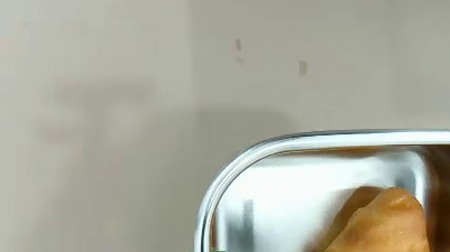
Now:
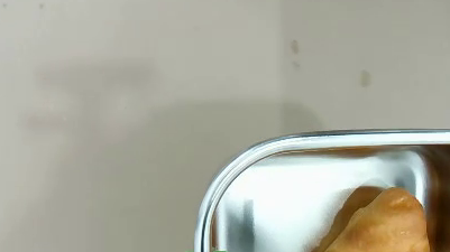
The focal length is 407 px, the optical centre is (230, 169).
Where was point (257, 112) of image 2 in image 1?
[208, 102]
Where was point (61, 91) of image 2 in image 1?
[45, 93]
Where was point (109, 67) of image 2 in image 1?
[83, 72]
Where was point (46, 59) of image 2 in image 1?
[32, 68]
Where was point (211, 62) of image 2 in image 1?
[167, 62]
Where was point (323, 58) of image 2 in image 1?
[265, 53]
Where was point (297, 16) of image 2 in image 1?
[240, 18]
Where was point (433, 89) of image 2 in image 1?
[371, 73]
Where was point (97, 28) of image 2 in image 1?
[72, 40]
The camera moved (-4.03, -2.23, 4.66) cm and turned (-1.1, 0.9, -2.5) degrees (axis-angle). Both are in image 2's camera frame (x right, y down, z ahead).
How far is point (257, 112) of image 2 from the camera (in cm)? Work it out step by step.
Same point in image 1: (208, 102)
Lens distortion: small
With the camera's turn undone = (208, 102) rotated by (1.1, -0.9, 2.5) degrees = (205, 93)
Disparity in x = 205 - 257 = -52 px
Pixels from centre = 205 - 230 = -25 px
Depth = (focal length * move right - pixels from centre * move ahead) / disparity = (407 * (-4.03) - (-25) * 4.66) / (-52) = (-1640.21 - (-116.5)) / (-52) = -1523.71 / (-52) = 29.3 cm
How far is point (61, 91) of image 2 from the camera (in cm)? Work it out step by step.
Same point in image 1: (45, 93)
Lens distortion: too large to triangulate
Depth ~ 27.6 cm
